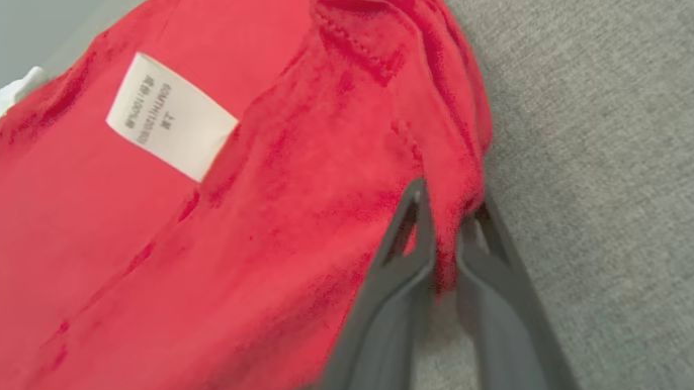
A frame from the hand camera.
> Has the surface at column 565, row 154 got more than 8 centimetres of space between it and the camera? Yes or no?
yes
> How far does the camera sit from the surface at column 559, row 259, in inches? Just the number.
4.3
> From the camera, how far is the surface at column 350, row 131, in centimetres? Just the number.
15.3
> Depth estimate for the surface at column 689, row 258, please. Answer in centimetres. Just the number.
9.4
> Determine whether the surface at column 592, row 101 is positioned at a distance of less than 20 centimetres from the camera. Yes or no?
yes
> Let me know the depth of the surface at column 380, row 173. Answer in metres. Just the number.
0.139
